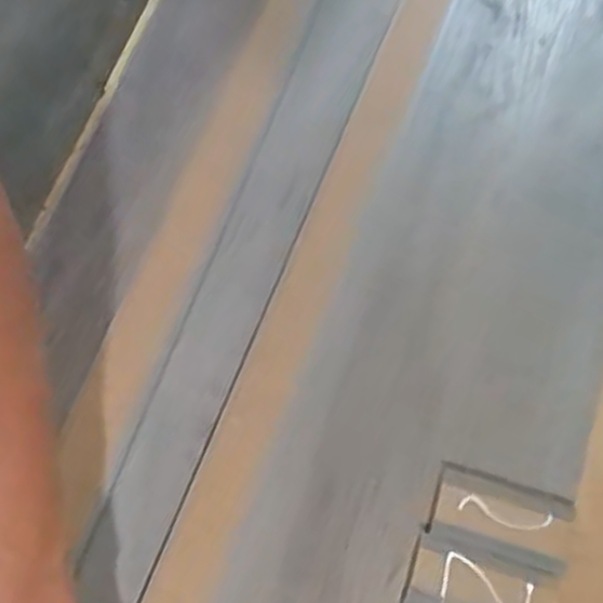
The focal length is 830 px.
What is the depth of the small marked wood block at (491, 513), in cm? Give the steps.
Endpoints: (433, 496), (569, 540)
True size: about 8.2 cm
Apparent size = sqrt((569 - 433)^2 + (540 - 496)^2) = 143 px
Distance from the camera = focal length * true size / apparent size = 830 * 8.2 / 143 = 47.6 cm
